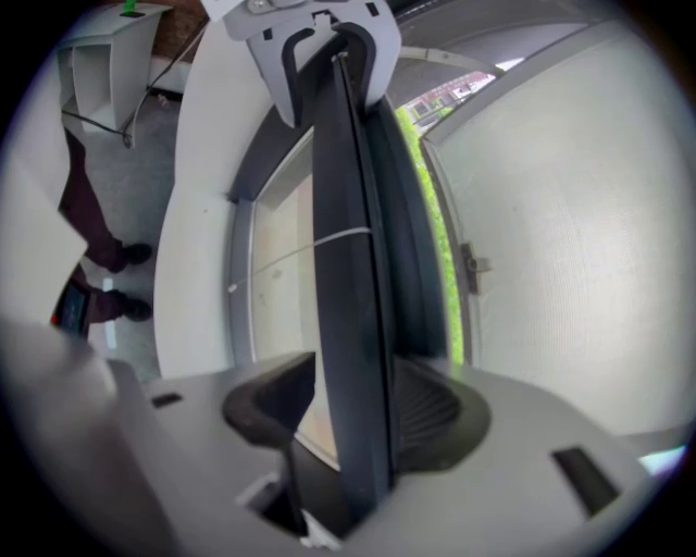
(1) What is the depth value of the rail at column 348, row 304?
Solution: About 130 mm.
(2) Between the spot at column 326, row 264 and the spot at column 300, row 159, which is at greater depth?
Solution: The spot at column 300, row 159.
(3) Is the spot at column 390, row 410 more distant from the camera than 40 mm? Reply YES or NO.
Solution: YES.
